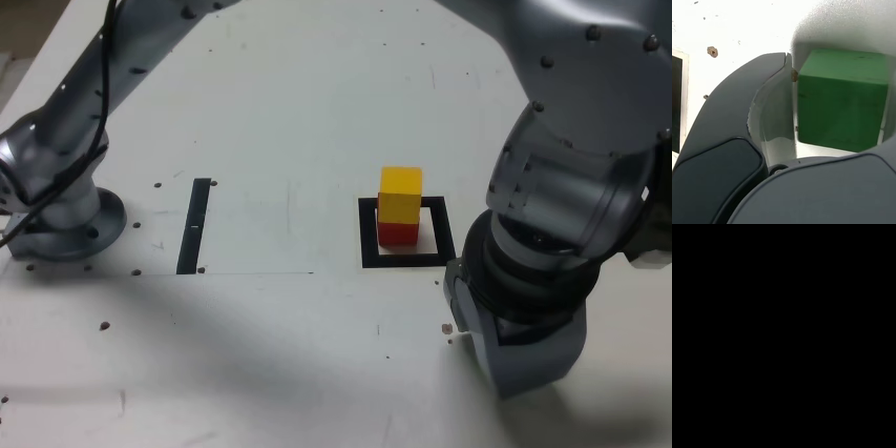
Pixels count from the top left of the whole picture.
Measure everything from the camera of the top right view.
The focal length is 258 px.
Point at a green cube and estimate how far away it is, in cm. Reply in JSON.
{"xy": [843, 99], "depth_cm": 11.4}
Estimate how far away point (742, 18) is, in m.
0.155
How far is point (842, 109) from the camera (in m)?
0.116
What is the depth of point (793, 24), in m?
0.148
